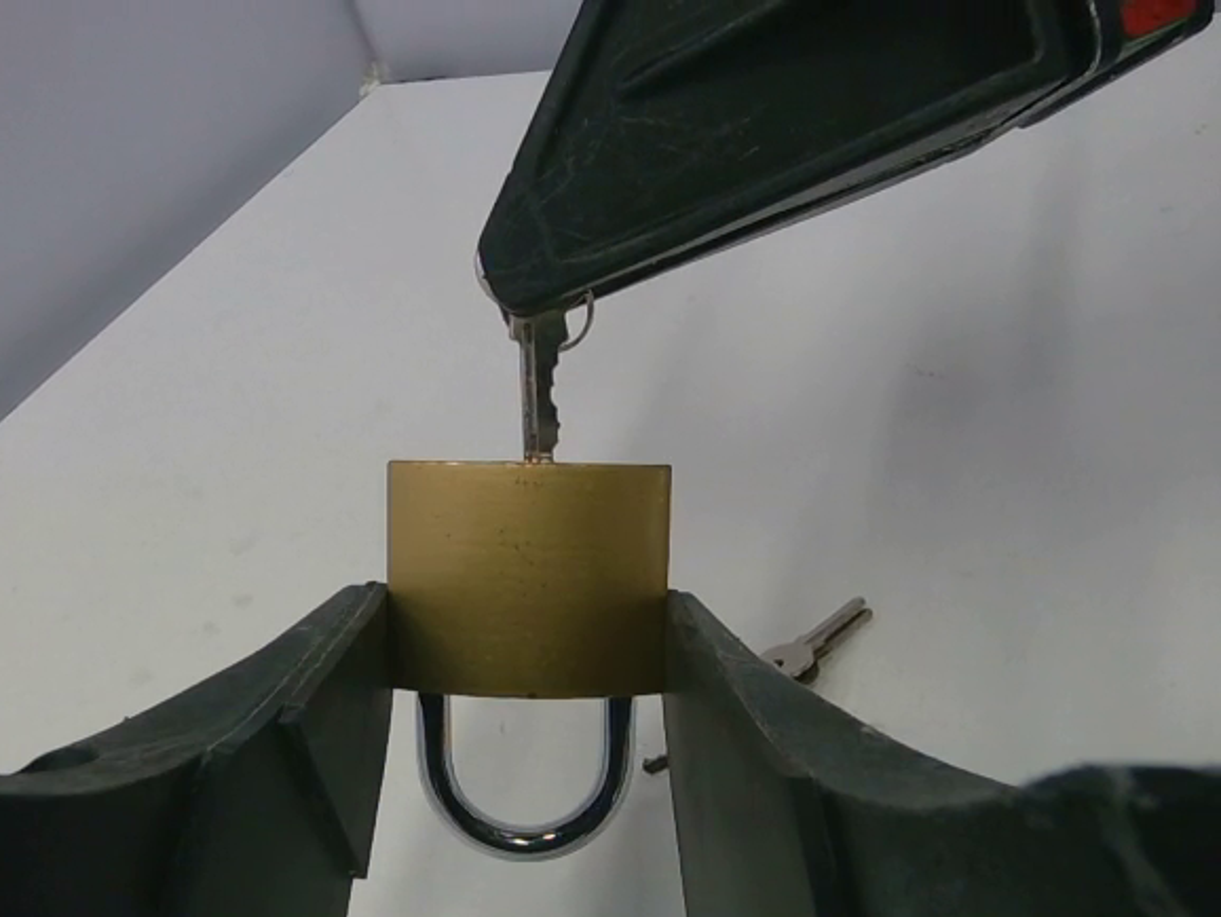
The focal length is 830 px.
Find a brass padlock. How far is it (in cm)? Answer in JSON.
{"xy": [529, 565], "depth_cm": 13.8}
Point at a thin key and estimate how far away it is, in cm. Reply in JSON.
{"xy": [541, 332], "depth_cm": 13.6}
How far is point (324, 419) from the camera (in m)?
0.401
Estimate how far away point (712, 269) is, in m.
0.397
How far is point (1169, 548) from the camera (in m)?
0.243
